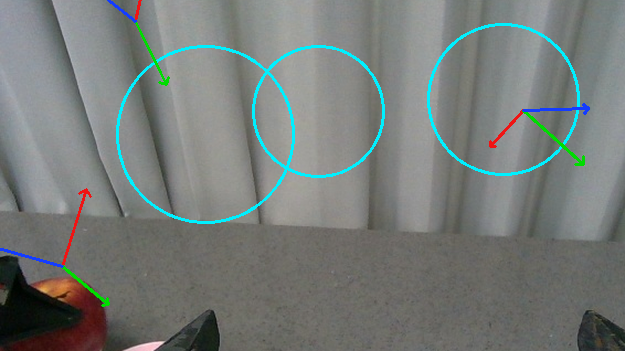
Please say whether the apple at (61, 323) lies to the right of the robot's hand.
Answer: No
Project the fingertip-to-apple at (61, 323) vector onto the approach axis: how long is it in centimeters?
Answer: 16.7
